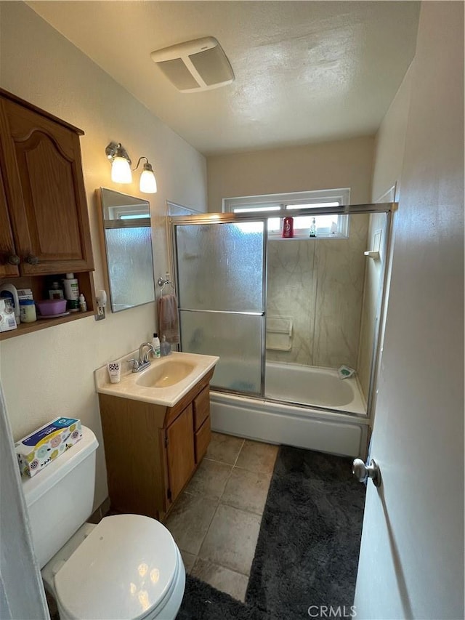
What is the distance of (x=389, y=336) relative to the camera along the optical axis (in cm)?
75

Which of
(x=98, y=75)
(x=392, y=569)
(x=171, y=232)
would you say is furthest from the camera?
(x=171, y=232)

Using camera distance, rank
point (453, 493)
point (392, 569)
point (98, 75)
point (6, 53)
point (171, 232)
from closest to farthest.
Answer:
1. point (453, 493)
2. point (392, 569)
3. point (6, 53)
4. point (98, 75)
5. point (171, 232)

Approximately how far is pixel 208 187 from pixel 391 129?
1695 mm

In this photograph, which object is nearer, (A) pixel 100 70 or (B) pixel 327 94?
(A) pixel 100 70

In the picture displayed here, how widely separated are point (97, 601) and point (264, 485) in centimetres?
118

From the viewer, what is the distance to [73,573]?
95 cm

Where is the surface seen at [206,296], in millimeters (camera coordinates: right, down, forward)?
(-238, -121, 2402)

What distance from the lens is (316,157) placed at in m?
2.46

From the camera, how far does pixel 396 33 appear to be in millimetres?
1208

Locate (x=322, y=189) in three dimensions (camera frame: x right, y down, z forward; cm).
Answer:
(87, -116, 250)

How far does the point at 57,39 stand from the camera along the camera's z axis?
3.88 feet

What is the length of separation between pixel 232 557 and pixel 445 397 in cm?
155

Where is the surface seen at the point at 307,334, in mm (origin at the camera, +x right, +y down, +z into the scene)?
(837, 275, 2895)

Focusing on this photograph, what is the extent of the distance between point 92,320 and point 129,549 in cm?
104

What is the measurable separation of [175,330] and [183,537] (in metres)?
1.32

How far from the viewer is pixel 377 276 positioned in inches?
80.9

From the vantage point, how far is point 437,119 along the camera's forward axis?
49cm

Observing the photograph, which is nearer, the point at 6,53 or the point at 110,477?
the point at 6,53

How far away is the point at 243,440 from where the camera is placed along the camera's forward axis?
7.45ft

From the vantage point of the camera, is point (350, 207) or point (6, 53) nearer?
point (6, 53)

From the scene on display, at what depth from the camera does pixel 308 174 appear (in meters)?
2.50

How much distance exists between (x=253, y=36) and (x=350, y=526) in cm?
264
